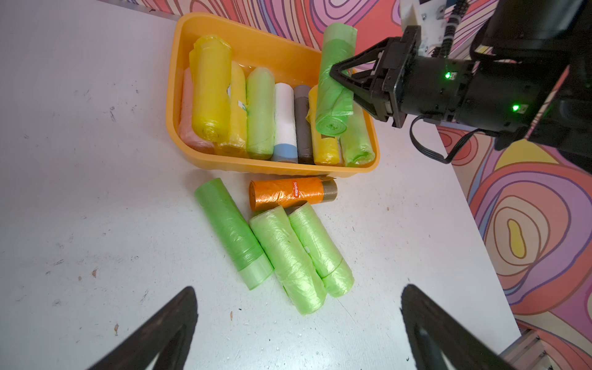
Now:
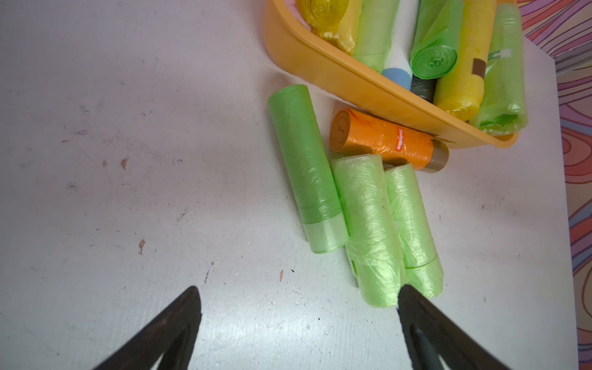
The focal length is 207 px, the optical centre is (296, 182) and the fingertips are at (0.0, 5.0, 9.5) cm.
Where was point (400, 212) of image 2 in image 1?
[307, 239]
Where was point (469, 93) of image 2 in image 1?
[328, 150]
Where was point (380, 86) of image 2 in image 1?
[264, 166]
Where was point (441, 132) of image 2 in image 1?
[326, 174]
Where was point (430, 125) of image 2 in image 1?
[316, 173]
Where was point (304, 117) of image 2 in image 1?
[219, 200]
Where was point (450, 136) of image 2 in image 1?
[333, 174]
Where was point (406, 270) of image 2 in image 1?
[322, 279]
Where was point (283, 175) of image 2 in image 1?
[219, 240]
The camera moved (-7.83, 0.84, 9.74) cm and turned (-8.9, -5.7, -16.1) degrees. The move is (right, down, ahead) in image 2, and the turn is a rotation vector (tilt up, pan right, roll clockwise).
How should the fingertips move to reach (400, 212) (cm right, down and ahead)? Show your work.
Match in image 1: (307, 239)
Lens distortion: small
With the camera's turn undone = (307, 239) rotated by (8.9, 5.7, 16.1) degrees = (315, 210)
Parallax in x = 315 − 400 = -85 px
Pixels from centre = 315 − 296 = 19 px
Depth = (focal length × move right − pixels from centre × move ahead) ÷ parallax = (207 × (-7.83) − 19 × 9.74) ÷ (-85) = (-1620.81 − 185.06) ÷ (-85) = -1805.87 ÷ (-85) = 21.2 cm
Right of the camera = (x − centre x) × depth ÷ focal length = (400 − 296) × 21.2 ÷ 207 = 10.7 cm
Down from the camera = (y − centre y) × depth ÷ focal length = (212 − 182) × 21.2 ÷ 207 = 3.1 cm
From the fingertips = (right, down, depth) − fingertips = (10.7, 3.1, 21.2) − (0.0, 5.0, 9.5) = (10.7, -1.9, 11.7) cm
Between the fingers? no
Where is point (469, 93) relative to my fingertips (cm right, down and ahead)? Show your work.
Match in image 1: (328, 150)
Lens distortion: small
With the camera's turn undone = (328, 150) rotated by (8.9, 5.7, 16.1) degrees = (364, 129)
Parallax in x = 364 − 469 = -105 px
Pixels from centre = 364 − 296 = 68 px
Depth = (focal length × move right − pixels from centre × move ahead) ÷ parallax = (207 × (-7.83) − 68 × 9.74) ÷ (-105) = (-1620.81 − 662.32) ÷ (-105) = -2283.13 ÷ (-105) = 21.7 cm
Right of the camera ≈ 18.1 cm
Down from the camera ≈ -8.7 cm
From the fingertips = (right, down, depth) − fingertips = (18.1, -8.7, 21.7) − (0.0, 5.0, 9.5) = (18.1, -13.7, 12.2) cm
Between the fingers? no
